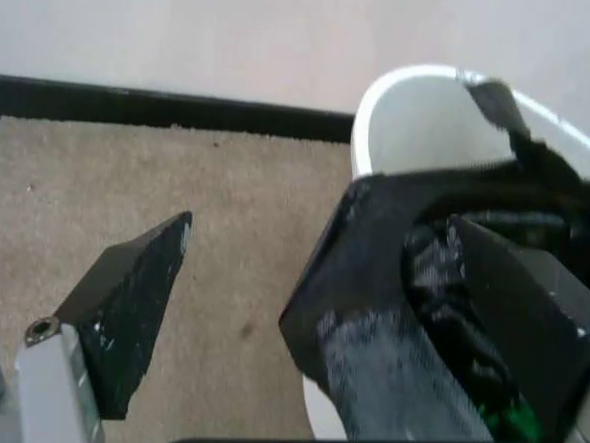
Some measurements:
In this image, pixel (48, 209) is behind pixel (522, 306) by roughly 36cm.
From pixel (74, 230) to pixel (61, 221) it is 2cm.
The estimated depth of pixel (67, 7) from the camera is 44cm.
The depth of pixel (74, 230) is 44cm.
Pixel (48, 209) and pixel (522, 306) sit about 54cm from each other.
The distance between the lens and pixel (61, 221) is 44cm.
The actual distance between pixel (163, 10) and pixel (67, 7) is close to 13cm.
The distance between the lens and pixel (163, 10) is 47cm.
